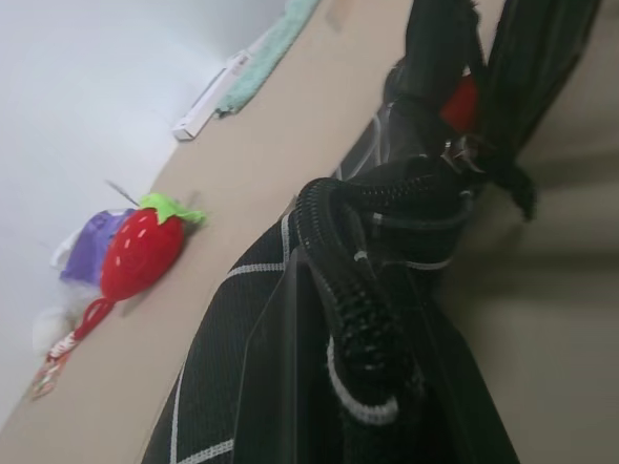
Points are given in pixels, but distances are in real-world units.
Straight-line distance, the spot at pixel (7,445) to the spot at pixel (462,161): 542 mm.
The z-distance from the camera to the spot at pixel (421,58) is 128 mm.
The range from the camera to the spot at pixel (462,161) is 107 mm.
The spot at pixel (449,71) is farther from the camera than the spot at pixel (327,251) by 58 mm.
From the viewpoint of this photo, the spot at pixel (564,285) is 124 mm away.
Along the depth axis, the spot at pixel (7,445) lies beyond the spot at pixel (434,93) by 301 mm.
